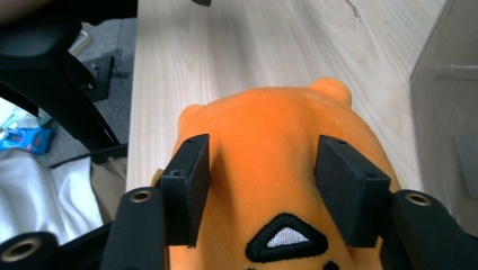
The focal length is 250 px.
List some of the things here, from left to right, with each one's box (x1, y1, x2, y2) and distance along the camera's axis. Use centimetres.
- white cloth: [0, 150, 103, 245], 29.0 cm
- blue package: [0, 127, 52, 155], 106.0 cm
- brown cloth: [91, 158, 127, 224], 31.6 cm
- clear plastic bin: [410, 0, 478, 236], 16.3 cm

